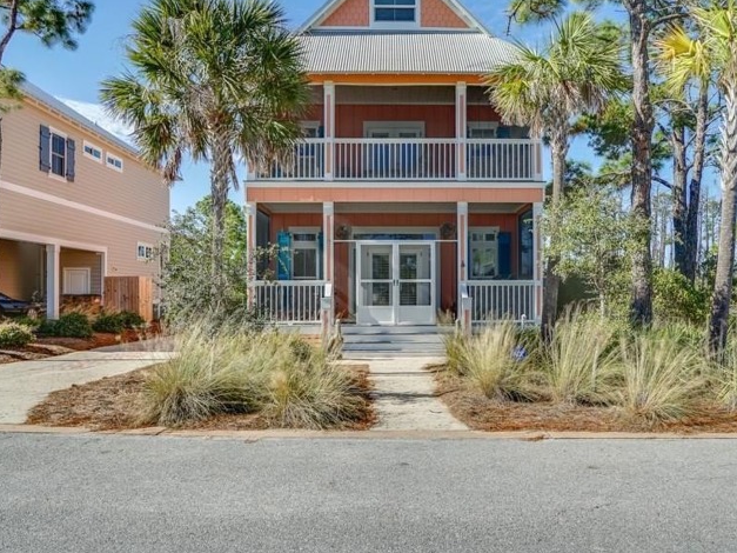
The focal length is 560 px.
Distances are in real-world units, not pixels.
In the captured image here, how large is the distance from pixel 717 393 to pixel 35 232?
692 inches

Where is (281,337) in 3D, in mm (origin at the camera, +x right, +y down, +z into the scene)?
(-1380, 971, 9194)

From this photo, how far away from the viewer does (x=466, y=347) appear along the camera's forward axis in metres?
8.33

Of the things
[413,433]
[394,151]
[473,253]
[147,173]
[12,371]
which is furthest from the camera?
[147,173]

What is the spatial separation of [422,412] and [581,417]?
1.82m

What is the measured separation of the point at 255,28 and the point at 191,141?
214 centimetres

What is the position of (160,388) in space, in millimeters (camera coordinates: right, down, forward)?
(-2289, 1242, 6453)

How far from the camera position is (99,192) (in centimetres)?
2090

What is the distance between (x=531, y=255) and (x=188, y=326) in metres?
10.1

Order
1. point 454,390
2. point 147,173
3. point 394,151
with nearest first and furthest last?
point 454,390, point 394,151, point 147,173

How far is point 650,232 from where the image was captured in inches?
362

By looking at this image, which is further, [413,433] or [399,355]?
[399,355]

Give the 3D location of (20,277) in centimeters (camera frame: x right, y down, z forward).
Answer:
(-1160, 1, 1984)

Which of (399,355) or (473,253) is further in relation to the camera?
(473,253)

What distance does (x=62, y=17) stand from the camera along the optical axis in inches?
481

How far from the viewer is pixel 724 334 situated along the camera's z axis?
7.33 metres

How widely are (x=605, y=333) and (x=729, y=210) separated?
236cm

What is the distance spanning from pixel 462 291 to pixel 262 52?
653 cm

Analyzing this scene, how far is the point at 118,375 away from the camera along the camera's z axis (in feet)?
30.8

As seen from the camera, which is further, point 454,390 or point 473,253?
point 473,253

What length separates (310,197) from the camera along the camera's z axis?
44.0ft

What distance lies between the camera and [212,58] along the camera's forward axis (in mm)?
8930

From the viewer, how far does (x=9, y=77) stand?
41.8 feet
